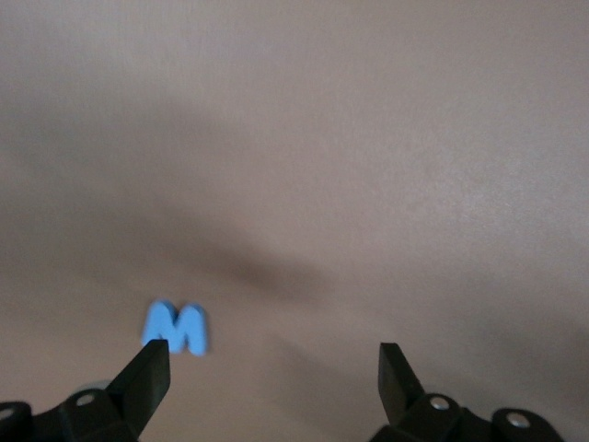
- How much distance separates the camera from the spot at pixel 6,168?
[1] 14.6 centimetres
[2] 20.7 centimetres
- 2
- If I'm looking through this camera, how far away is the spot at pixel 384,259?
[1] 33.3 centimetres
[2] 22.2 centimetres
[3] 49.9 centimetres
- 2
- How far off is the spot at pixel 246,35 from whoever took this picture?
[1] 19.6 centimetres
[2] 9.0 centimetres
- 1
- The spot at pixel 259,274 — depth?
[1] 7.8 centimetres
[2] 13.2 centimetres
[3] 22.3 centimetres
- 3
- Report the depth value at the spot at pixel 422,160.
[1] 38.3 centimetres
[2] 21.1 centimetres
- 2
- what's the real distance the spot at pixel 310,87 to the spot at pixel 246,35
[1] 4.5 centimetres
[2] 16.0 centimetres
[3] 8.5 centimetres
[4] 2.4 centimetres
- 1
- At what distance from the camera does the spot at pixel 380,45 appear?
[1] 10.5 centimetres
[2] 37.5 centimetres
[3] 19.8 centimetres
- 3
